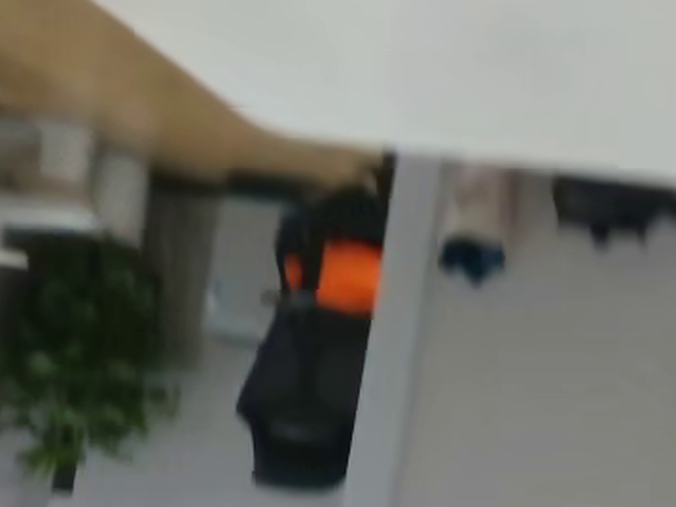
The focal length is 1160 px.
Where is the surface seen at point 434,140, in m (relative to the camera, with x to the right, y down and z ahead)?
(0.054, -0.063, 0.654)

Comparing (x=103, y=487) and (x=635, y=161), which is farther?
(x=103, y=487)

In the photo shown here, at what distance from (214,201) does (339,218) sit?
94.38 inches

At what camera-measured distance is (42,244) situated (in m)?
6.325

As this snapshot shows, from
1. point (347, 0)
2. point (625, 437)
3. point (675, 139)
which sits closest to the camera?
point (347, 0)

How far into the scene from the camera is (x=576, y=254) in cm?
158.6

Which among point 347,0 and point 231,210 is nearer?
point 347,0

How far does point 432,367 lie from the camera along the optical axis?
5.402ft

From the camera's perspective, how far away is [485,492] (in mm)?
1583

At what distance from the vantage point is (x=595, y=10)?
0.412 metres

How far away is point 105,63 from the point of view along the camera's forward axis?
4414mm

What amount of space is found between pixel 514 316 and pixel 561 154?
0.998 metres

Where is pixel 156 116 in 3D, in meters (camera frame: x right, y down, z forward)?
(-0.794, -0.599, 5.197)

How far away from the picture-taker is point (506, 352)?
1.606 m

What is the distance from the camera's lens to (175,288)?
20.372 feet

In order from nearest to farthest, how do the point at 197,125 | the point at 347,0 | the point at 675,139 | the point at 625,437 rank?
the point at 347,0 → the point at 675,139 → the point at 625,437 → the point at 197,125

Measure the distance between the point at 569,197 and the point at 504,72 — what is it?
41.41 inches

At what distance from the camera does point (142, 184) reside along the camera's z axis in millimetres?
6194

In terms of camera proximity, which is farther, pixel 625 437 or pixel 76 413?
pixel 76 413

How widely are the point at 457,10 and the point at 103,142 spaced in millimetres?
5756

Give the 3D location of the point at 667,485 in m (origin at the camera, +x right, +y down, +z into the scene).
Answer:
(0.431, 0.304, 1.489)

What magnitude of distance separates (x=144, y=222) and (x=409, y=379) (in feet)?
15.983

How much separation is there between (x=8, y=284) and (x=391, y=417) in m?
4.923
